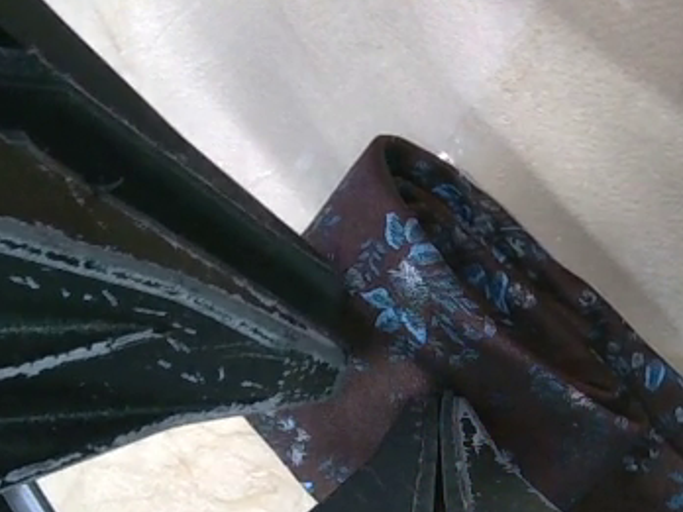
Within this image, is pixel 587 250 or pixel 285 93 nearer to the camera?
pixel 587 250

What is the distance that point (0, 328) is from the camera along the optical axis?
10.6 centimetres

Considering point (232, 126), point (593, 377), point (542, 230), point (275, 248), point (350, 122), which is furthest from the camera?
point (232, 126)

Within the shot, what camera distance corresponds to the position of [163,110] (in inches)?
9.68

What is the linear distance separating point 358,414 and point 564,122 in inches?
3.10

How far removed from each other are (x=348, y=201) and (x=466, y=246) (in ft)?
0.087

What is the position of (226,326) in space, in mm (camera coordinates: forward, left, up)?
(114, 16, -10)

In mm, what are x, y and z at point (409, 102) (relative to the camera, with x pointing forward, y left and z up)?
(194, -17, 38)

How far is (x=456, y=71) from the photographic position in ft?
0.612

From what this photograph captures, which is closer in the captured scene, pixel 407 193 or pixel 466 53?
pixel 407 193

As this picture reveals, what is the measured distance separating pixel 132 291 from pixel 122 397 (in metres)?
0.026

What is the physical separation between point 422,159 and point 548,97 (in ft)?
0.108

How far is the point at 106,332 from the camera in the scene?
4.32 inches

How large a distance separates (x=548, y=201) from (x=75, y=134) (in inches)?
4.06

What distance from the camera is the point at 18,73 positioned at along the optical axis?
10.2cm

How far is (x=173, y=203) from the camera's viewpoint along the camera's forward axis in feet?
0.393

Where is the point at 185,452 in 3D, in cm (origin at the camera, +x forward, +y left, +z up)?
(24.2, 4.8, -6.1)

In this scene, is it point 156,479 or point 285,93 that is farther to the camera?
point 156,479

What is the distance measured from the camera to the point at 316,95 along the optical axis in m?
0.211

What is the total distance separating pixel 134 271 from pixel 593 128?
0.358 ft

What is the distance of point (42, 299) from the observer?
103 mm

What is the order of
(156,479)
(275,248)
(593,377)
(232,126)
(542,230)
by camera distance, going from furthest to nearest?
(156,479), (232,126), (542,230), (593,377), (275,248)

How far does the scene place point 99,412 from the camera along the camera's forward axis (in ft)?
0.405
